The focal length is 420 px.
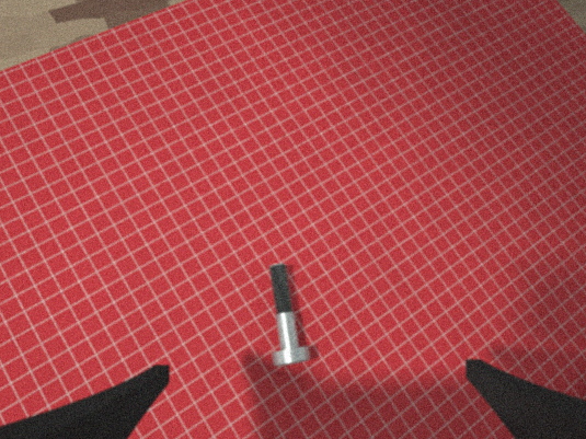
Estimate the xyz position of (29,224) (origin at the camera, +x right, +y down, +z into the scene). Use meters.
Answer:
(-0.140, 0.003, 0.231)

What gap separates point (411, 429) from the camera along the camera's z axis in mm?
217

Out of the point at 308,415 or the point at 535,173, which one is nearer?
the point at 308,415

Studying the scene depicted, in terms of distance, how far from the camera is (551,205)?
267mm

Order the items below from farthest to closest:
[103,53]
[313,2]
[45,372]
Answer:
[313,2], [103,53], [45,372]

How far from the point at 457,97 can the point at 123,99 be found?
21.6 cm

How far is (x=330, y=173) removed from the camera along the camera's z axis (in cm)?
25.8

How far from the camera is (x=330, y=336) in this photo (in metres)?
0.228

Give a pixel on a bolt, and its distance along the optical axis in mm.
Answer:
[285, 320], 214 mm

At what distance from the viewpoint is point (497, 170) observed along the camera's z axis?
0.271m

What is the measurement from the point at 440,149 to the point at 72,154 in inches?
8.77

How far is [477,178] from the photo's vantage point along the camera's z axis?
268 millimetres

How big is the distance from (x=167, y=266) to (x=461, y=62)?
0.241m

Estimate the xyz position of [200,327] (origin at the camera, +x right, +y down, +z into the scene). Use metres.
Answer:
(-0.048, 0.057, 0.223)

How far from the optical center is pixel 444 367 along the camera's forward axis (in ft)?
0.750

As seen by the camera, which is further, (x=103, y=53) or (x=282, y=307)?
(x=103, y=53)

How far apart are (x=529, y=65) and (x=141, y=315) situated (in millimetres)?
310

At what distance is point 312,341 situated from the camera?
0.226 m
